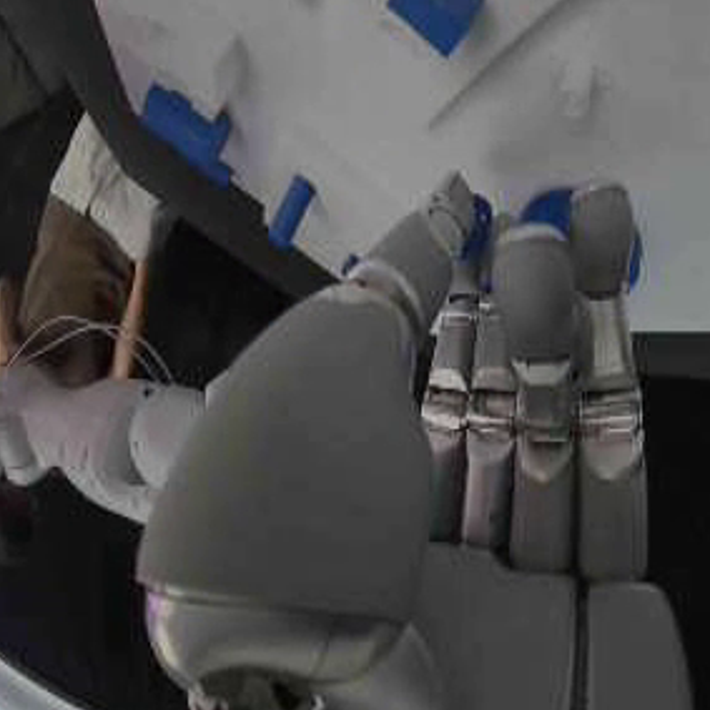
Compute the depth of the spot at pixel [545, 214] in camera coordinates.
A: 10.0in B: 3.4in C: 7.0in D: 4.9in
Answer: D: 4.9in
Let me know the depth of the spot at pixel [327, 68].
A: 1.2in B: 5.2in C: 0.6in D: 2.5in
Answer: B: 5.2in
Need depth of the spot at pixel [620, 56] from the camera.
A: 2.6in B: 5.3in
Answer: A: 2.6in
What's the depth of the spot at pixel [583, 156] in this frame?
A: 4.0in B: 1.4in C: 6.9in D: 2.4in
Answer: A: 4.0in
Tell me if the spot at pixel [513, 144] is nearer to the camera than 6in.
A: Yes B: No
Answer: A: Yes
